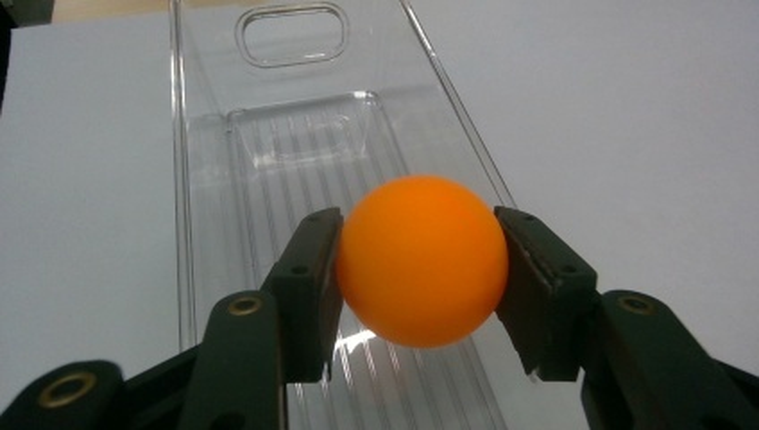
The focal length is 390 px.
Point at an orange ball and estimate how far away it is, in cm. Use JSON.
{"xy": [423, 257], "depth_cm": 6.9}
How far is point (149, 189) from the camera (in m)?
0.20
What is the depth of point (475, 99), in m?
0.25
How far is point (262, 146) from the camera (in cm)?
21.9
